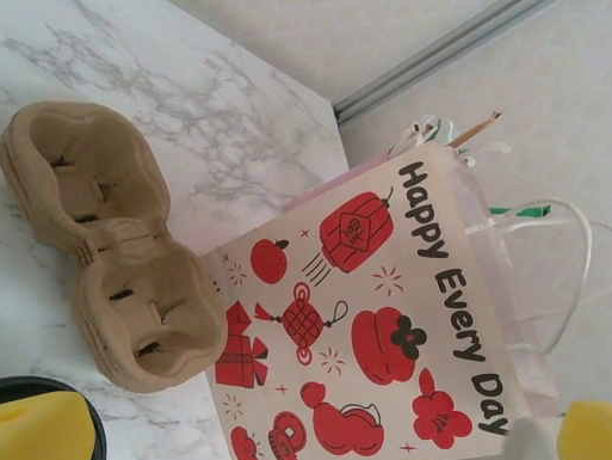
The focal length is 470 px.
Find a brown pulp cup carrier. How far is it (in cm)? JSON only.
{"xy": [82, 175], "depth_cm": 36.5}
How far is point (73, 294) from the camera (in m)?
0.306
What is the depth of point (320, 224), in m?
0.353
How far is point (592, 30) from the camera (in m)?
0.694
